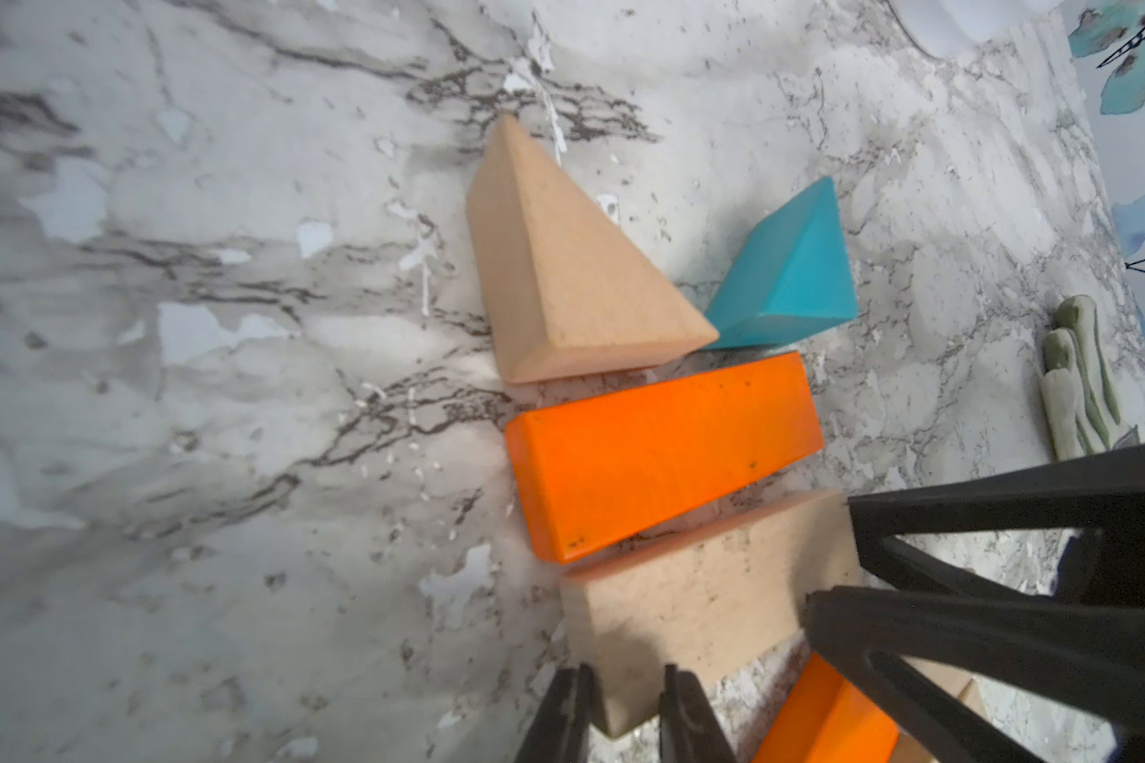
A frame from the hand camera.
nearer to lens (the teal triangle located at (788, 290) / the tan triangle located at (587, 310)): the tan triangle
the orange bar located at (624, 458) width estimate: 3 centimetres
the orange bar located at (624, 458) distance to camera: 10 centimetres
